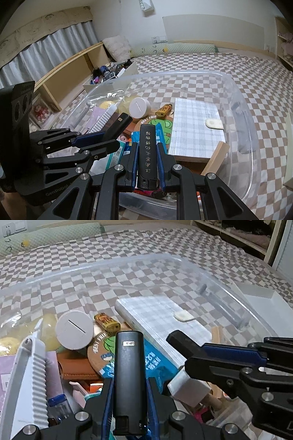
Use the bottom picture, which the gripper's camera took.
<question>gripper aperture needed for the plain black lighter at pixel (129, 371)? In millimeters, please. Format: JSON</question>
<answer>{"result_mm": 21}</answer>
